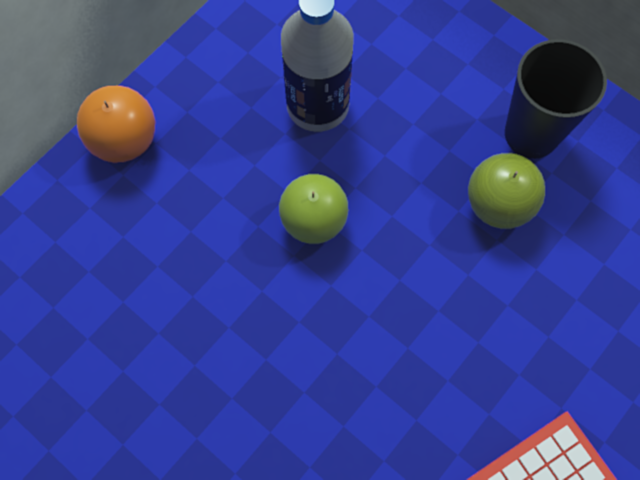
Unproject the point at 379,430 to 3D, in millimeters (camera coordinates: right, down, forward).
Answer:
(55, 177, 740)

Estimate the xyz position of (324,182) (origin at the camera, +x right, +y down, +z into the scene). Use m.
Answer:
(0.004, -0.055, 0.761)

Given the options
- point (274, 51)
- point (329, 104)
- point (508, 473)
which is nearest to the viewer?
point (508, 473)

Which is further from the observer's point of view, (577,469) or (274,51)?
(274,51)

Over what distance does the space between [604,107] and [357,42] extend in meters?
0.28

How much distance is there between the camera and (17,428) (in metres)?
0.74

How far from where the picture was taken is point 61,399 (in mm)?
750

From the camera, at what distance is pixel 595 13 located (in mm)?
1187

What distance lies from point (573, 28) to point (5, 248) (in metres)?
0.90

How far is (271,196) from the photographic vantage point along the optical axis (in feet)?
2.69

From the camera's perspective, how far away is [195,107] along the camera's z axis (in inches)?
33.61

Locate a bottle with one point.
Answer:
[317, 65]

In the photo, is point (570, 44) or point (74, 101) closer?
point (570, 44)

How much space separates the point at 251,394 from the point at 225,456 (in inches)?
2.39

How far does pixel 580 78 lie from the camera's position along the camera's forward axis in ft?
2.53

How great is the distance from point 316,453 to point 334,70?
0.35 meters

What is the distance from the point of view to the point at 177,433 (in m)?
0.74

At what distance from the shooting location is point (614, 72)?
125.6 centimetres
